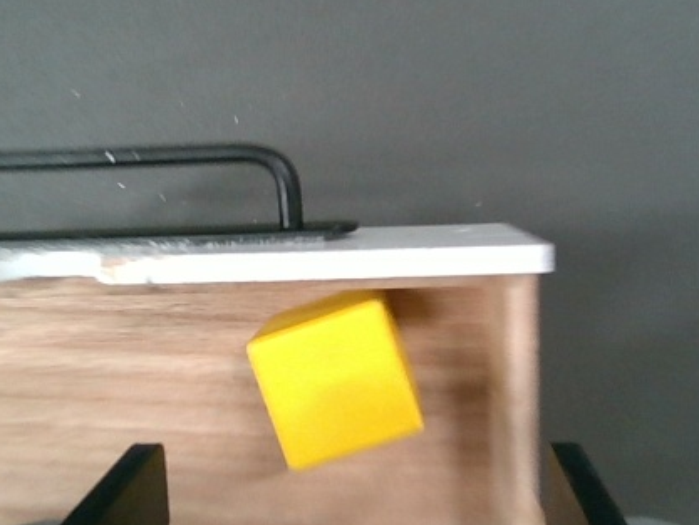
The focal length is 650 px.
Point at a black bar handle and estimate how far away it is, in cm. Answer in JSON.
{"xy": [235, 151], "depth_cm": 22.9}
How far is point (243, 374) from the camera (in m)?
0.265
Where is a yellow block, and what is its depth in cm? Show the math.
Pixel: (327, 359)
Endpoints: (264, 400), (405, 354)
Apparent size = sqrt((405 - 264)^2 + (400 - 354)^2) = 148 px
True size ≈ 5.0 cm
Distance = focal length * true size / apparent size = 650 * 5.0 / 148 = 22.0 cm
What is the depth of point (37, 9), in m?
0.360
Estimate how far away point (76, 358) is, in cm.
26.3
